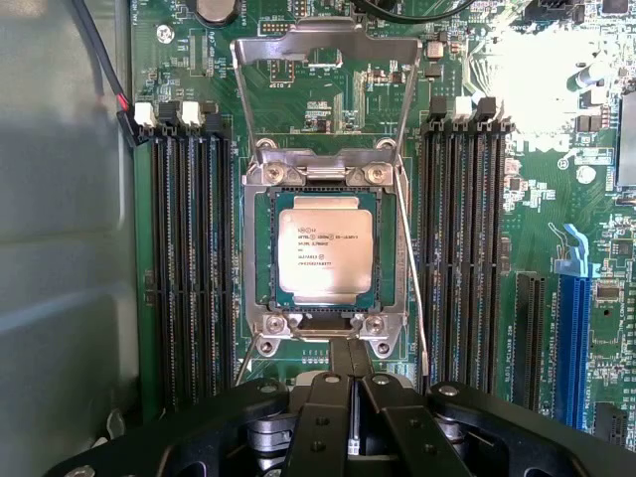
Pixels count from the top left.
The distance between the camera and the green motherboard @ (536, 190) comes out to 18.4 centimeters.
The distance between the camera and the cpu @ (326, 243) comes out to 18.0 centimeters.
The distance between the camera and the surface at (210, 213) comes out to 18.6 centimeters.
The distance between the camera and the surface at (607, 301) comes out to 18.7 centimeters.
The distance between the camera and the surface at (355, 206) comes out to 17.9 centimeters.
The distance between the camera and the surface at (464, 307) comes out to 18.6 centimeters.
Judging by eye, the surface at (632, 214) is 18.4 centimeters from the camera.
